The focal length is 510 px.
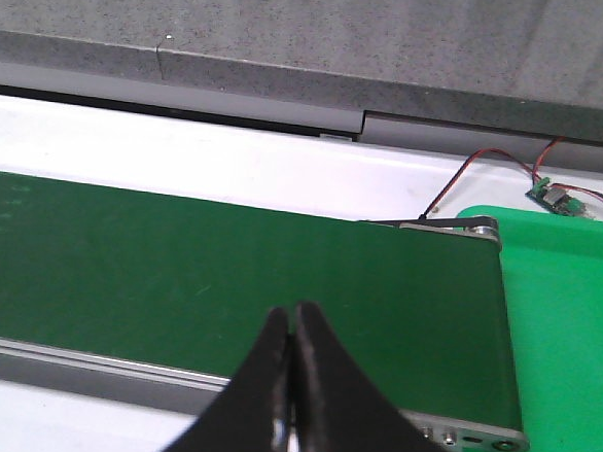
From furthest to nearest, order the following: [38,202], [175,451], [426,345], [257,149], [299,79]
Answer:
[257,149] → [299,79] → [38,202] → [426,345] → [175,451]

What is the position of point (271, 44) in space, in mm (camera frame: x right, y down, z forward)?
(-33, -195, 540)

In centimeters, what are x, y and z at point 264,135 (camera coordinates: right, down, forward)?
(-4.2, -10.4, 57.8)

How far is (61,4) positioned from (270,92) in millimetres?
271

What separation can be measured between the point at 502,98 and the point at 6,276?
45.8cm

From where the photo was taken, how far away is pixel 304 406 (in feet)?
0.295

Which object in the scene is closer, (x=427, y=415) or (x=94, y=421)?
(x=427, y=415)

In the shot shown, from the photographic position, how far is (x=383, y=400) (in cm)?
7.7

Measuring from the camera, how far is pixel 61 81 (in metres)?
0.573

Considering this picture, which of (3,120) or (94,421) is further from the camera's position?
(3,120)

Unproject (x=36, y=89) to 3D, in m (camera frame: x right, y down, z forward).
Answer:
(-0.312, -0.161, 0.589)

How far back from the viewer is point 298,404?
3.80 inches

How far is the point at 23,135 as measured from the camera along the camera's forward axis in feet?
1.819

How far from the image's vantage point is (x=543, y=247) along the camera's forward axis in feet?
1.589

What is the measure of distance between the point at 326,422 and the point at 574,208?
0.519 meters

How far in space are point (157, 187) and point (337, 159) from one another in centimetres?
19.4

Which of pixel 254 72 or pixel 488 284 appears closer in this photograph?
pixel 488 284

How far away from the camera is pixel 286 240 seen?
1.299 ft

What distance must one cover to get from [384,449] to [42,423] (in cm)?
36.6

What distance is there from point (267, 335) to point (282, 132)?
20.27 inches

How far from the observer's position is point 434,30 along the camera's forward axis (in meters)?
0.579

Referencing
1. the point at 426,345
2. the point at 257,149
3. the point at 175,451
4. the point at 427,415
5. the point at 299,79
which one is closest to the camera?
the point at 175,451

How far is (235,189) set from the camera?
20.40 inches
